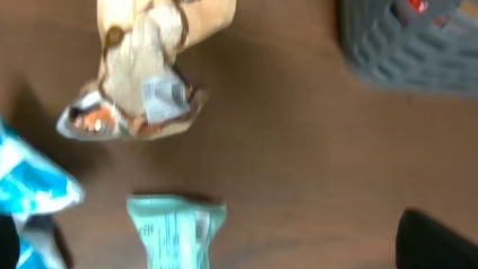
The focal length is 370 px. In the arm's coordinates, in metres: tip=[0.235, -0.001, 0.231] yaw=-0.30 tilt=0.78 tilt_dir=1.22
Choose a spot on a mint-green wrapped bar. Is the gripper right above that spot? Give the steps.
Mint-green wrapped bar: at (179, 248)
Going straight down, the gripper lands at: (176, 232)
Offset right in the image ≈ 0.003 m
Offset up in the image ≈ -0.012 m
Image right, in the arm's axes = (cos(yaw), sin(yaw)) = (cos(-0.30), sin(-0.30)) = (0.955, -0.296)
Image up, in the arm's axes = (-sin(yaw), cos(yaw)) = (0.296, 0.955)
Move = offset right · image right + offset up · image up = 0.003 · (0.955, -0.296) + (-0.012) · (0.296, 0.955) = (-0.001, -0.012) m
New position = tip + move = (0.235, -0.001) + (-0.001, -0.012) = (0.234, -0.013) m
Length of the move = √((-0.001)² + (-0.012)²) = 0.012 m
Lined up (within 0.02 m)? 0.012 < 0.02, so yes
